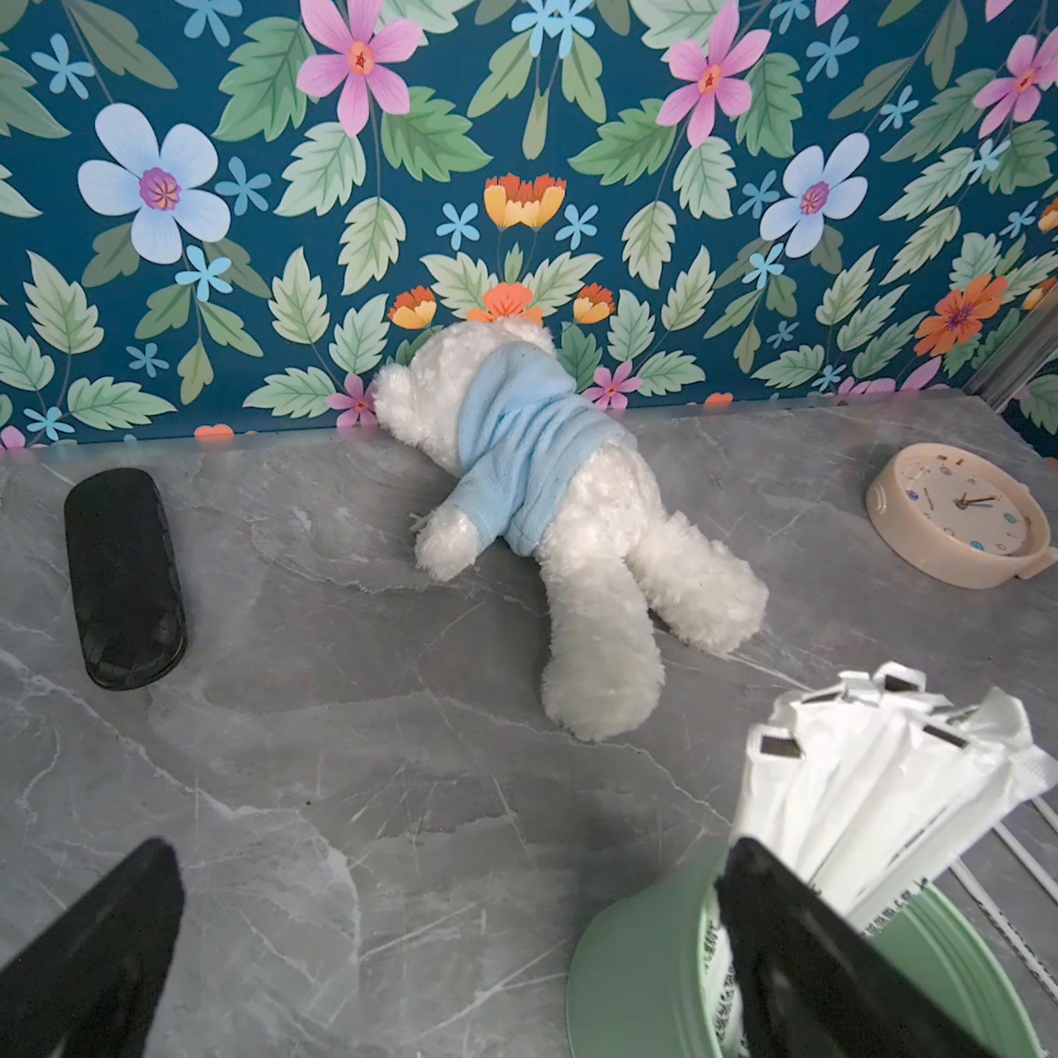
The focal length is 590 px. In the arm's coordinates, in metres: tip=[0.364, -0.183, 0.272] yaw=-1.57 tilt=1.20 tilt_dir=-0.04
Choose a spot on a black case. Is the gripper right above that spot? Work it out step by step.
Black case: at (122, 578)
Going straight down, the gripper lands at: (398, 1021)
Offset right in the image ≈ -0.191 m
Offset up in the image ≈ 0.204 m
Image right, in the arm's axes = (cos(yaw), sin(yaw)) = (cos(-1.57), sin(-1.57)) = (0.001, -1.000)
Image up, in the arm's axes = (-sin(yaw), cos(yaw)) = (1.000, 0.001)
Move = offset right × image right + offset up × image up = -0.191 × (0.001, -1.000) + 0.204 × (1.000, 0.001) = (0.204, 0.191) m
Target = tip + move = (0.364, -0.183) + (0.204, 0.191) = (0.568, 0.008) m
Distance to move = √(0.204² + 0.191²) = 0.279 m
Lined up (within 0.02 m)? 0.279 ≥ 0.02, so no
